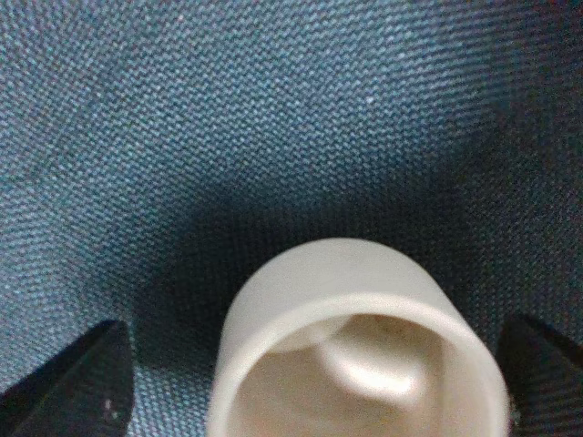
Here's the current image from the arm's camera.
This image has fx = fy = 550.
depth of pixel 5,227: 12.8 cm
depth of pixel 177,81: 12.1 cm
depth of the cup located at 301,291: 10.0 cm
